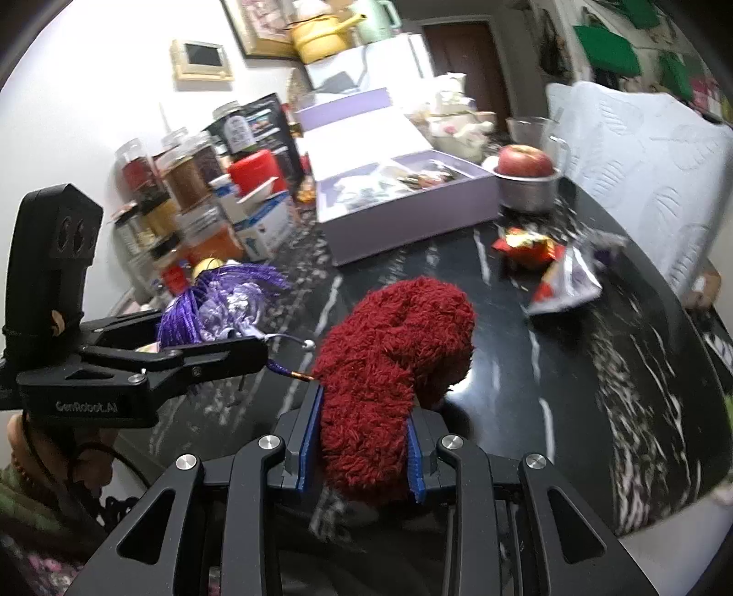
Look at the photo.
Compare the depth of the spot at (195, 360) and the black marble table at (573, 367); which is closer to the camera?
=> the spot at (195, 360)
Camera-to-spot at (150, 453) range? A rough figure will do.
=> 19 cm
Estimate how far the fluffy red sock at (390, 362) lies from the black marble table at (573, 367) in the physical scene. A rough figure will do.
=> 14 cm
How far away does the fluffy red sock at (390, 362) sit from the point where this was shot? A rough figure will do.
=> 10 cm
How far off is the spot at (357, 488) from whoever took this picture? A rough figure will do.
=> 8 cm
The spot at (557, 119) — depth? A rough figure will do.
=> 63 cm
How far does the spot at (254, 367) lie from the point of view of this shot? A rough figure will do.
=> 13 cm
